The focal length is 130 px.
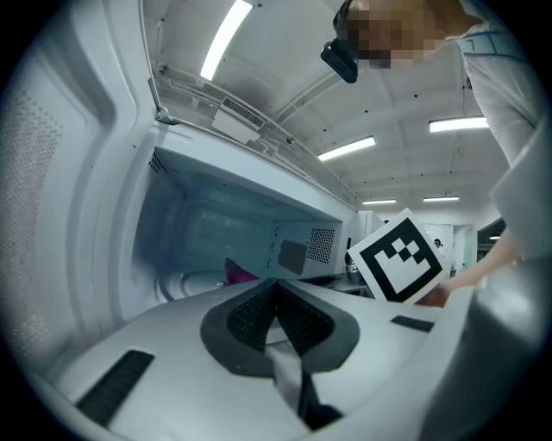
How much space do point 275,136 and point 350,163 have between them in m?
2.476

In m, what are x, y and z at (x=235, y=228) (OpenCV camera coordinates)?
(-0.126, 0.034, 0.389)

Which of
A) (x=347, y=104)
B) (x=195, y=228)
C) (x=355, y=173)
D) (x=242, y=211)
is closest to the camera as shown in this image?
(x=195, y=228)

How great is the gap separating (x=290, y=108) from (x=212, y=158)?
9.664ft

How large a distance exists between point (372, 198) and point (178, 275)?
20.546ft

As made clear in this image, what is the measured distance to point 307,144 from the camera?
3.252 metres

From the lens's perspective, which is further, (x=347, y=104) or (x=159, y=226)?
(x=347, y=104)

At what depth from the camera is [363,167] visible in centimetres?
354.8

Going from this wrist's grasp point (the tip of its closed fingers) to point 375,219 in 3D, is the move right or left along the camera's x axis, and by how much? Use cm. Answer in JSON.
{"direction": "right", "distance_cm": 19.0}

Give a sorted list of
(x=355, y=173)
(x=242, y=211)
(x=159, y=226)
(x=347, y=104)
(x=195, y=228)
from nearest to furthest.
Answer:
(x=159, y=226) → (x=195, y=228) → (x=242, y=211) → (x=347, y=104) → (x=355, y=173)

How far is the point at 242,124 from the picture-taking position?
2.070 m

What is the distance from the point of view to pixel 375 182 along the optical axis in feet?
13.428

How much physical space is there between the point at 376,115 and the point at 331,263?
325.9 cm

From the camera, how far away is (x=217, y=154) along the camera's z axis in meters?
0.121

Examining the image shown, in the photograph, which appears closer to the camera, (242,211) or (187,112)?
(242,211)

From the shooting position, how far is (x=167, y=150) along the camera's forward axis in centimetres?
9.7

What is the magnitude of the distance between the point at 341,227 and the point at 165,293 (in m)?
0.312

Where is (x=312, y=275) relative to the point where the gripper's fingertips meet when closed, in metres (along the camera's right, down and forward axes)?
(0.066, 0.063, 0.136)

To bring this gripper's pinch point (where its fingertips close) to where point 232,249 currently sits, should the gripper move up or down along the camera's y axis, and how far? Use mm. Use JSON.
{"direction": "down", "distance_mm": 44}

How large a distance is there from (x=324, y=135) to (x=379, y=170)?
2286 millimetres

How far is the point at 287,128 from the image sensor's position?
2.837 metres

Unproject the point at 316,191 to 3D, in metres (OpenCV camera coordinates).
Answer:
(0.060, -0.038, 0.184)

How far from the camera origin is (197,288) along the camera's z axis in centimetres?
20.4

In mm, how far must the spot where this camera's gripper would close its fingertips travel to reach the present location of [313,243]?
175

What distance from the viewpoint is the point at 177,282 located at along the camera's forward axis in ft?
0.637

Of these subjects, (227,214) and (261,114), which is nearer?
(227,214)

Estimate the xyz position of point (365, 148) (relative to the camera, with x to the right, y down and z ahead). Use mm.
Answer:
(2345, -1824, 2793)
